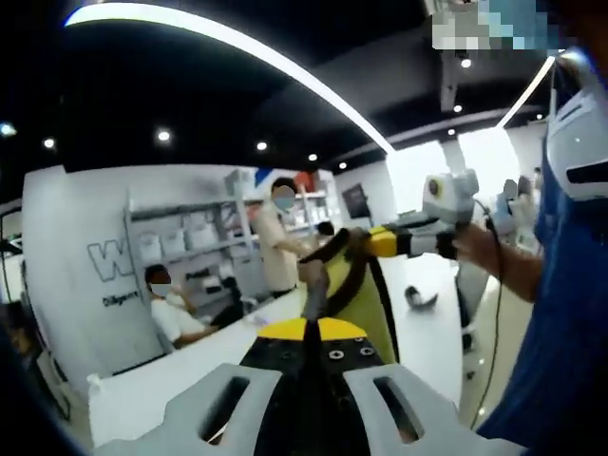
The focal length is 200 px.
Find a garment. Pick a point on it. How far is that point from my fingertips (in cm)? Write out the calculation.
Where the fingertips would meet: pixel (304, 305), depth ≈ 12.4 cm
Garment: pixel (279, 261), depth ≈ 159.1 cm
Ahead = object depth - fingertip depth = 159.1 - 12.4 = 146.7 cm
Right of the fingertips ≈ -22.9 cm
Down from the fingertips ≈ 22.1 cm
Distance = √(ahead² + right² + down²) = √(146.7² + (-22.9)² + 22.1²) = 150.1 cm
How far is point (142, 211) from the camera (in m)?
1.638
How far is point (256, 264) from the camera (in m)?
2.396
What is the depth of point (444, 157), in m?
4.076
